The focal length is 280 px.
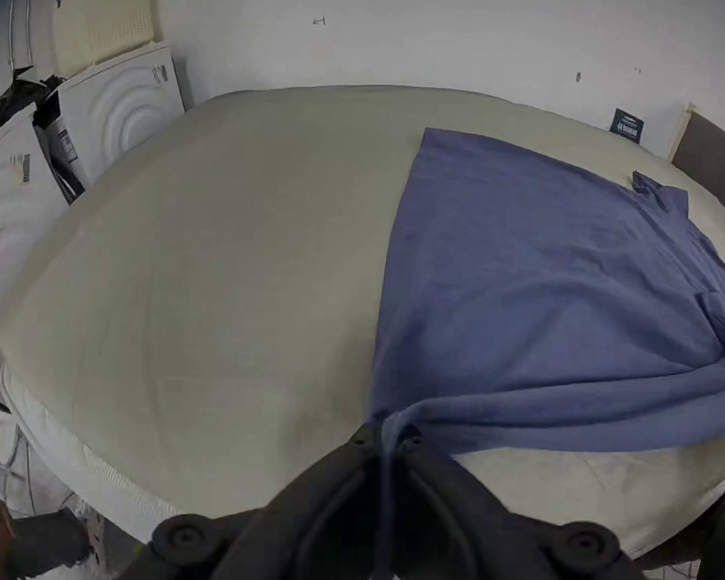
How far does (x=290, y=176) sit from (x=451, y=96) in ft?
2.33

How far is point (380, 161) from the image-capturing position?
14.26 inches

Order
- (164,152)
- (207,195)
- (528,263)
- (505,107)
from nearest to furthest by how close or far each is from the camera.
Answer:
(528,263)
(207,195)
(164,152)
(505,107)

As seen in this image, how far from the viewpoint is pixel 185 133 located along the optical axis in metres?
0.59

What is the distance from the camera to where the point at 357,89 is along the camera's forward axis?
77.1 centimetres

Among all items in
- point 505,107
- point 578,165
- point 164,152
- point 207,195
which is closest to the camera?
point 207,195

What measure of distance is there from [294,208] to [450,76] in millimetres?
935

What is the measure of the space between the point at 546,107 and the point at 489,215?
1.00 m

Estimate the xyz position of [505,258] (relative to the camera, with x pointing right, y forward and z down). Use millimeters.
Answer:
(123, 224, -29)

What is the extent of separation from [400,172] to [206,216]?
24.2cm

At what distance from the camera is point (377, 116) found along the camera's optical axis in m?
0.52

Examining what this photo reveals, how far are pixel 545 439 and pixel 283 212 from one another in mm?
310

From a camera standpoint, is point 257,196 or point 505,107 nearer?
point 257,196

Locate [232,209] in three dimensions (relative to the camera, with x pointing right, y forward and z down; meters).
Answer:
(-0.150, 0.300, -0.094)

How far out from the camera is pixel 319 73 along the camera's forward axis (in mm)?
869

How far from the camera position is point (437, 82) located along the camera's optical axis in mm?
830

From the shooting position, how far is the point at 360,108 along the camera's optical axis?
0.58m

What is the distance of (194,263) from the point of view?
24.6cm

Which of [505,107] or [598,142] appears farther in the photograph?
[505,107]

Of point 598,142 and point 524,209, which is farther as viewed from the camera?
point 598,142

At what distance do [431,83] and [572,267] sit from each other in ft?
3.15

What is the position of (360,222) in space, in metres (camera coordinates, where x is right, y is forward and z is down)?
(-0.003, 0.272, -0.066)

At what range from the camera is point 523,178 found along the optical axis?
0.990ft
